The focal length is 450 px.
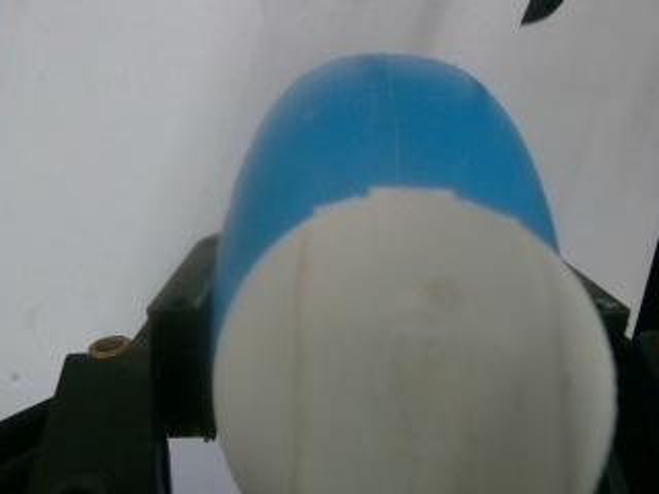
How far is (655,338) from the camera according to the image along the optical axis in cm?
7.4

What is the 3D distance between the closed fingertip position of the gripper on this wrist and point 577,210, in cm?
25.5

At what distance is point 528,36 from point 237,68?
20.4cm

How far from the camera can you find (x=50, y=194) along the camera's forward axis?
0.319m

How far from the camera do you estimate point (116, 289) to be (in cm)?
31.6

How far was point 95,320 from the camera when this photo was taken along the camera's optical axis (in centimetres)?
31.6

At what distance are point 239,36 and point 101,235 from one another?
174mm

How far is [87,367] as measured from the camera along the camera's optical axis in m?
0.068

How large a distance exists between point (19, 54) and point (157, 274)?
193 millimetres

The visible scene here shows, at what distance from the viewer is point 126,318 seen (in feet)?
1.033

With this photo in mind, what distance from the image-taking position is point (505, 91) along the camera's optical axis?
0.311 metres

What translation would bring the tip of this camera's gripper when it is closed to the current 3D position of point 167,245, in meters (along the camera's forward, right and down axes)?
(0.202, -0.122, -0.008)

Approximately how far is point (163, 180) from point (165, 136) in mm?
31

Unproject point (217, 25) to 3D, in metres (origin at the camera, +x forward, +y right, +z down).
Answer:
(0.318, -0.080, -0.159)

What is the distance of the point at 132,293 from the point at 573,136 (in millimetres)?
327

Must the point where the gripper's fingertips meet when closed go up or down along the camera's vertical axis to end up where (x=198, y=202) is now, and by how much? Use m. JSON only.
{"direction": "up", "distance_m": 0.039}

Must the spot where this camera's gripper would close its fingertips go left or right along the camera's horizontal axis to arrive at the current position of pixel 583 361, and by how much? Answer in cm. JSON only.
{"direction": "right", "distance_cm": 2.5}

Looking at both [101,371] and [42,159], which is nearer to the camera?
[101,371]

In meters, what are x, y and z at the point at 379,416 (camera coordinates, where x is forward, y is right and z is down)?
(0.054, 0.006, 0.020)

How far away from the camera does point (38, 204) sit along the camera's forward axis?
31.9 cm

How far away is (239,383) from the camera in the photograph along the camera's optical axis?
0.060 m

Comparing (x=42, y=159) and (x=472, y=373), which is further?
(x=42, y=159)

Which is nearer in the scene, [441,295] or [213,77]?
[441,295]

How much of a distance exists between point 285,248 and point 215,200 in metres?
0.265

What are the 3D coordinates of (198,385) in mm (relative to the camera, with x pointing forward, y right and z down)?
(79, -23, 25)
